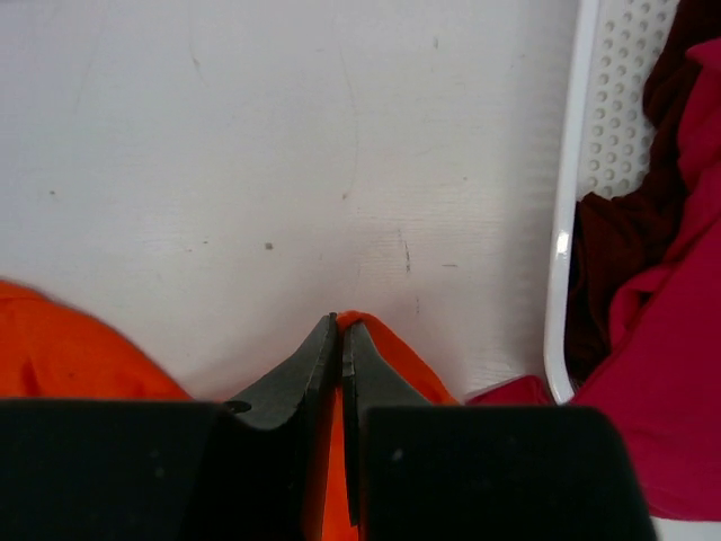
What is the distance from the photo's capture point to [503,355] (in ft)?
1.088

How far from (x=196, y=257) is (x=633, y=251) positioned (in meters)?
0.321

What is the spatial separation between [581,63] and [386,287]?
0.629 ft

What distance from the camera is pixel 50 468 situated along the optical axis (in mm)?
30

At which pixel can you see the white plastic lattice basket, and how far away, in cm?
(614, 124), 30.5 cm

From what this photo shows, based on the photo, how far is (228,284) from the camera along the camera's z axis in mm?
366

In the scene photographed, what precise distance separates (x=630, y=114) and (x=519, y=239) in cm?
11.2

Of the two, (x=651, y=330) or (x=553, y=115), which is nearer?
(x=651, y=330)

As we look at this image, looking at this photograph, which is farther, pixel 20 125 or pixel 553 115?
pixel 20 125

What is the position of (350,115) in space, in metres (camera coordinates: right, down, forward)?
(-0.008, -0.125, 0.340)

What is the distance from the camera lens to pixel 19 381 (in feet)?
1.296

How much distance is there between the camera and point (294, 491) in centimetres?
5.7

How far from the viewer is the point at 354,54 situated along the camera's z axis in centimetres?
33.7

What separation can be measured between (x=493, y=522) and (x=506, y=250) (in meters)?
0.317

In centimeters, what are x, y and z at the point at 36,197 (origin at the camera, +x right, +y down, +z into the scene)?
(-29.1, -7.1, 39.2)

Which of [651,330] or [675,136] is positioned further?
[675,136]

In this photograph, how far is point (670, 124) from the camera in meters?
0.278

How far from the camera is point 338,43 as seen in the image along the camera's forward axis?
33.8 centimetres
